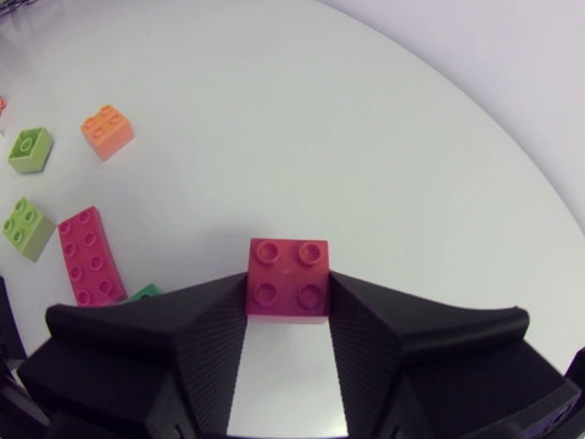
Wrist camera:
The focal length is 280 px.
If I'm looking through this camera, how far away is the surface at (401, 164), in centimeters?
Its depth is about 22.1cm.
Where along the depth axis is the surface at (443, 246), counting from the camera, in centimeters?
19.3cm from the camera.
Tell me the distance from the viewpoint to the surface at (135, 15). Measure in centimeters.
The camera is 26.8cm from the surface at (135, 15).
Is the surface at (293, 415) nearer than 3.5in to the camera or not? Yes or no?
No.
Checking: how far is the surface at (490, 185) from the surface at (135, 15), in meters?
Looks like 0.506m.
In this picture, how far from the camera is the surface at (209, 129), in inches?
7.7in, roughly.
